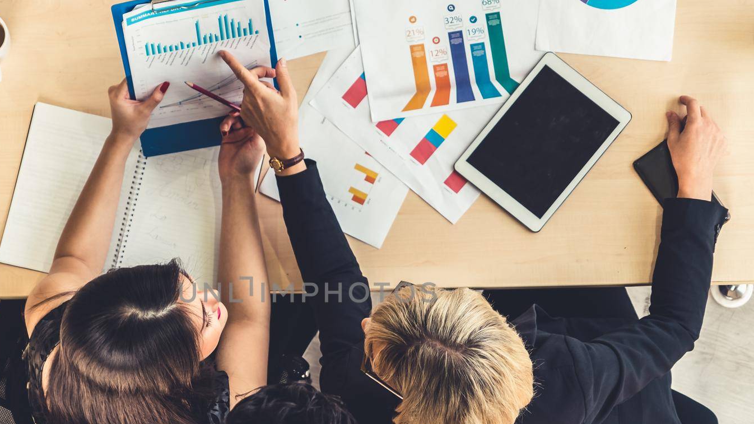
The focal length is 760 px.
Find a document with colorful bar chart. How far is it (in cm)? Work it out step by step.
Location: (407, 139)
Opposite edges: (325, 85), (477, 192)
Span in pixels = √((477 − 325)² + (192 − 85)²) = 186 px
Physical span ≈ 29.2 cm
Distance from the camera = focal length × physical span ÷ span in pixels = 760 × 29.2 ÷ 186 = 119.3 cm
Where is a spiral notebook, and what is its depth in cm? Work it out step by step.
Location: (144, 198)
Opposite edges: (17, 178), (220, 221)
Span in pixels = √((220 − 17)² + (221 − 178)²) = 208 px
Physical span ≈ 33.4 cm
Distance from the camera = focal length × physical span ÷ span in pixels = 760 × 33.4 ÷ 208 = 122.0 cm
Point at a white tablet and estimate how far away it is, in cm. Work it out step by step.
Location: (543, 143)
Opposite edges: (493, 200), (592, 83)
Span in pixels = √((592 − 493)² + (200 − 83)²) = 153 px
Physical span ≈ 23.4 cm
Distance from the camera = focal length × physical span ÷ span in pixels = 760 × 23.4 ÷ 153 = 116.2 cm
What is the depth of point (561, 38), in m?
1.19
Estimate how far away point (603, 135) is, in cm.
116.3
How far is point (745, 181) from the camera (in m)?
1.16
